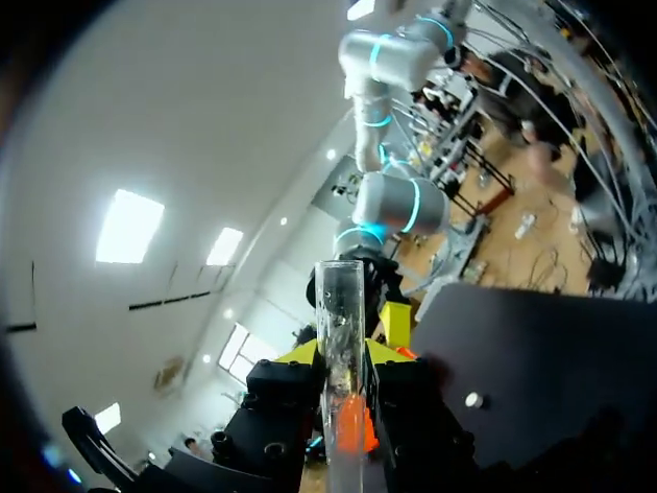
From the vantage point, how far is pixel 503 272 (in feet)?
4.275

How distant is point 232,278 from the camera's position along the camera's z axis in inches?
148.79

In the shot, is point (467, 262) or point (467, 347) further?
point (467, 262)

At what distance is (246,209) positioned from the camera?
3.157 m

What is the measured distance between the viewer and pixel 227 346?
16.842ft

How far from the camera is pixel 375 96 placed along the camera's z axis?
423mm

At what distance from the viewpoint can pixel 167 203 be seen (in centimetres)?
164.7

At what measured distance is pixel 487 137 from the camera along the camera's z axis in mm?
3110

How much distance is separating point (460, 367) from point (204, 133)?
2.276 m

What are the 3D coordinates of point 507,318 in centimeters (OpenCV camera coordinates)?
(33.5, 13.0, 30.0)

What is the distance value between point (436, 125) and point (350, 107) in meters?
1.882

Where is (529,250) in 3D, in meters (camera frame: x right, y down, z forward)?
(1.432, 0.000, 1.103)

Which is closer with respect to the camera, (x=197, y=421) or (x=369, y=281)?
(x=369, y=281)

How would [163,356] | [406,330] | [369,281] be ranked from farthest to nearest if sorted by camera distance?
[163,356], [369,281], [406,330]

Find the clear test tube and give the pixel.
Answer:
(340, 321)

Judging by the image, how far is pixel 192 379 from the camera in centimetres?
398.1

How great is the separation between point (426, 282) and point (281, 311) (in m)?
4.119

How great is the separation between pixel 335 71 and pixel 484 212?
2.938 meters
